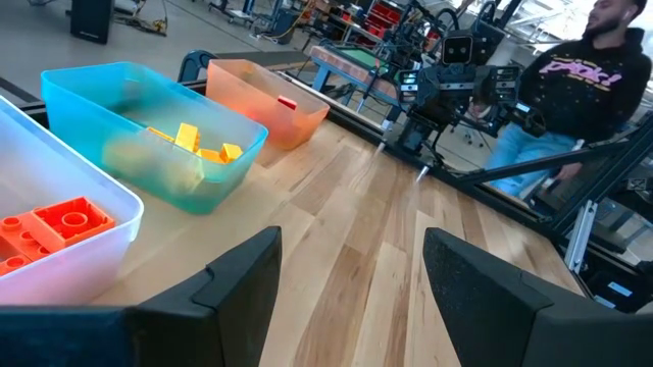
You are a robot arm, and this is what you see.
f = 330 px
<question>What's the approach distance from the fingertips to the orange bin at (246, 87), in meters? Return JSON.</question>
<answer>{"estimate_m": 0.423}</answer>
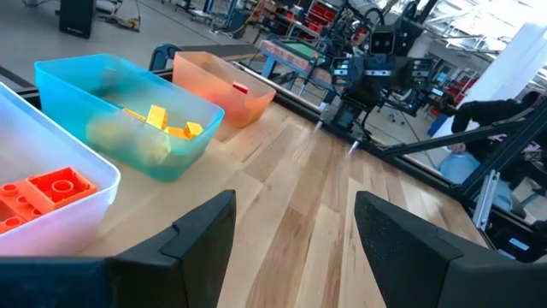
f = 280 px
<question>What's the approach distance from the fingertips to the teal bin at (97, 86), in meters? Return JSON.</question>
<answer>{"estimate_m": 0.299}</answer>
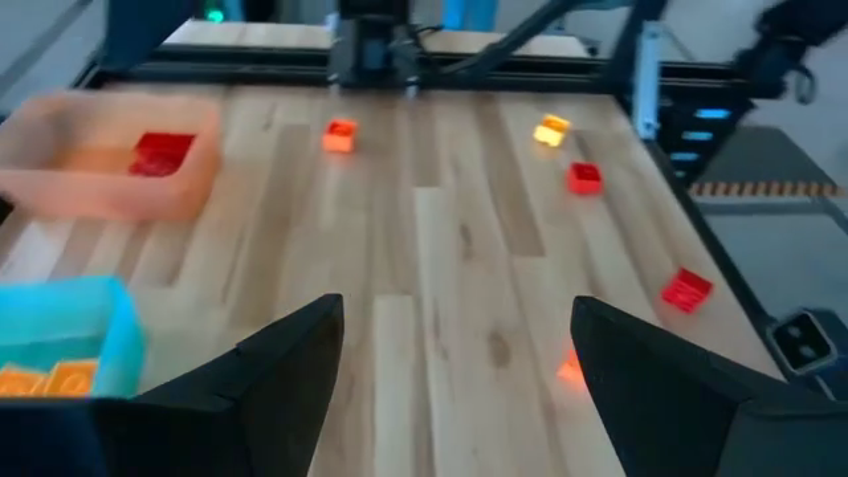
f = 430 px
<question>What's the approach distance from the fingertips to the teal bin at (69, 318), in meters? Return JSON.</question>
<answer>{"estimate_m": 0.203}</answer>
